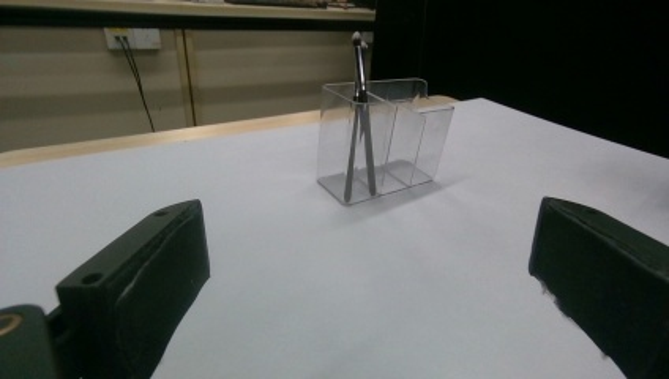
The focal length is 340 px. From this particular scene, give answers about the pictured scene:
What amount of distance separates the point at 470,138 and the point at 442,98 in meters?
0.280

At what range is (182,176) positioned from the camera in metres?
0.348

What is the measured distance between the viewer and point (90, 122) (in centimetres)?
123.0

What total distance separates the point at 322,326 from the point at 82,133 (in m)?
1.393

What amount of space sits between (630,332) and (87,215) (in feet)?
1.119

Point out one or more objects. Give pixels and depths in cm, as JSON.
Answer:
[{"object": "sticks", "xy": [358, 119], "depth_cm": 28.3}, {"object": "holder", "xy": [403, 133], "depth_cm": 31.9}]

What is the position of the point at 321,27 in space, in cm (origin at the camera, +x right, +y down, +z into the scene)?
(-5.0, -57.5, 121.0)

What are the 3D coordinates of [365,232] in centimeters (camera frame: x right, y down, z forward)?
(2.6, 3.7, 29.6)

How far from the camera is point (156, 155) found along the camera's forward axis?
0.379 metres

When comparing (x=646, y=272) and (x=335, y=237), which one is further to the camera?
(x=335, y=237)

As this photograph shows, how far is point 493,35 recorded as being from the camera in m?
1.140

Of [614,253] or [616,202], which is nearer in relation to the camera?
[614,253]

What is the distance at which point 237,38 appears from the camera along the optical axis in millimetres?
1431

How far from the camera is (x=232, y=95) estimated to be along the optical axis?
60.40 inches

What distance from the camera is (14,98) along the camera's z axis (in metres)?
1.079

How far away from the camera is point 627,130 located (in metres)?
0.835

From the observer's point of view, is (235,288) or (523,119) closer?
(235,288)
